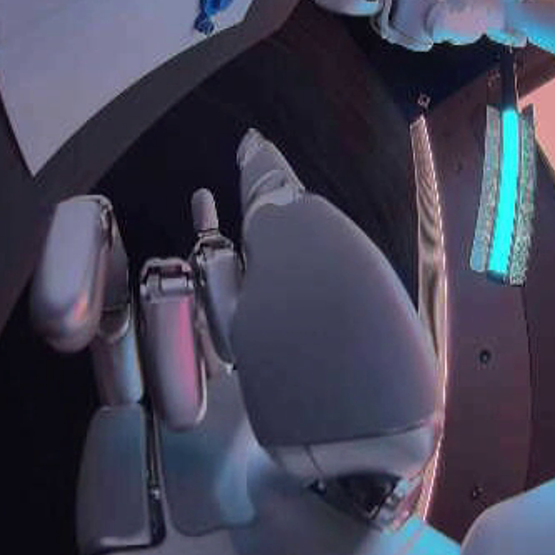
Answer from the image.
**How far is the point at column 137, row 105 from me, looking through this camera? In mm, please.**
229mm

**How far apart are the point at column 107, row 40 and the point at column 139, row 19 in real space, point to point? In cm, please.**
3.4cm

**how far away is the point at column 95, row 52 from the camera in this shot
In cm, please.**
10.0cm

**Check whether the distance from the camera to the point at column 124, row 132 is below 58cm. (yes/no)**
Yes

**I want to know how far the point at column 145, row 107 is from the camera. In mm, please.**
252mm

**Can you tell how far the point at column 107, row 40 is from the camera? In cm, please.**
10.2cm

